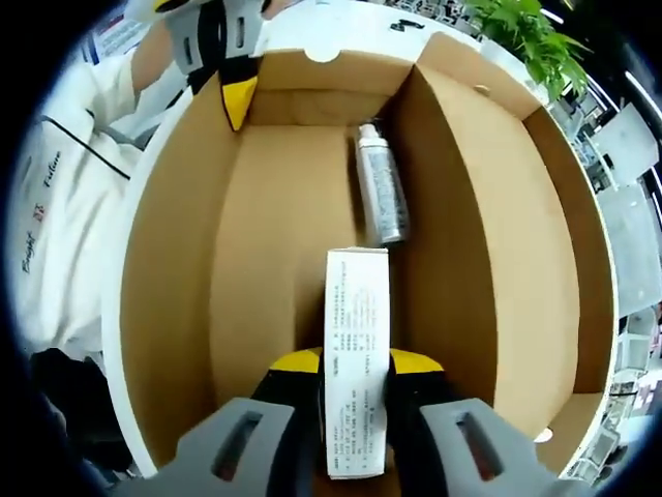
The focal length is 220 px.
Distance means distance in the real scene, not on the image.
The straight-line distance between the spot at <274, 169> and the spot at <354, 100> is 96mm.
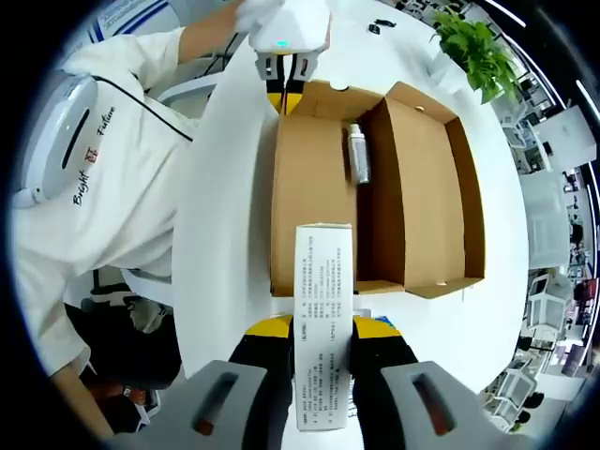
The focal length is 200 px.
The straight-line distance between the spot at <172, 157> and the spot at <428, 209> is 397mm.
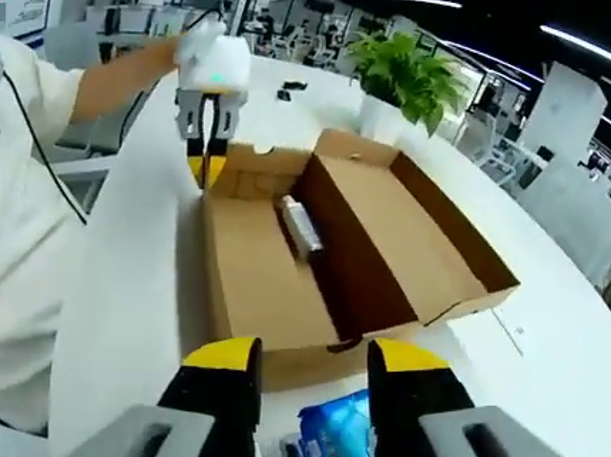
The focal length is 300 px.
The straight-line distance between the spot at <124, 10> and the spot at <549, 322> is 2965mm.
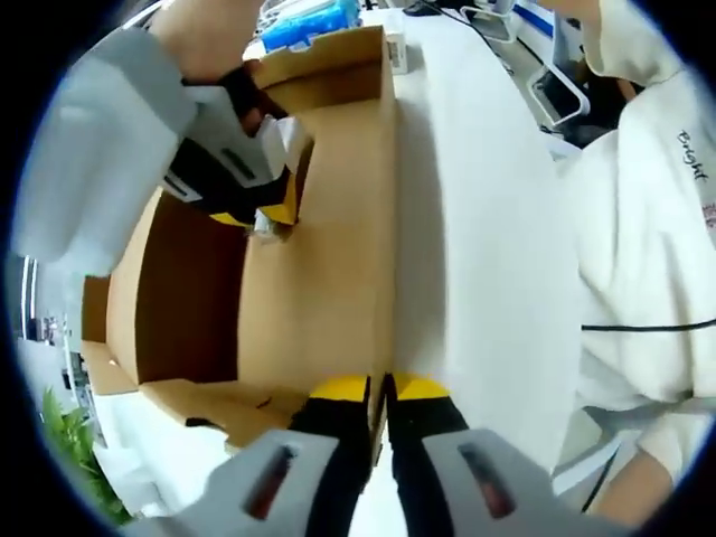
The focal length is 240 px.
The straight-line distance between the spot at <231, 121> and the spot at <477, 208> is 158mm.
